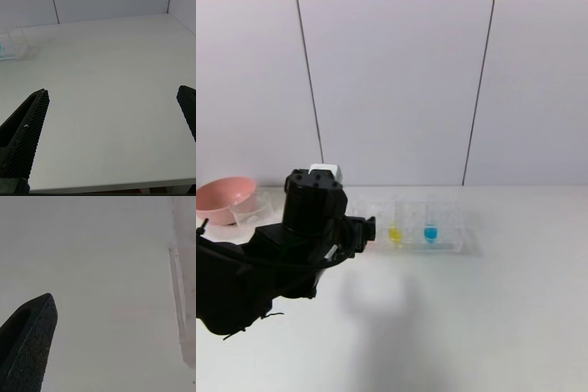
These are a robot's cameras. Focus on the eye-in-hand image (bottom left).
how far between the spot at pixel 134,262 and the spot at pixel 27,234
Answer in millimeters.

82 mm

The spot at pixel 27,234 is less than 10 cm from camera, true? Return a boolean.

False

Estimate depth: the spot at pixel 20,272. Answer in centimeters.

29.5 cm

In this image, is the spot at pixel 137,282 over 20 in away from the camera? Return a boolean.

False

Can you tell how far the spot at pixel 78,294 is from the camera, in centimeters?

27.8 cm

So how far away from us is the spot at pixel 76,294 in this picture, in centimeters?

27.8 cm

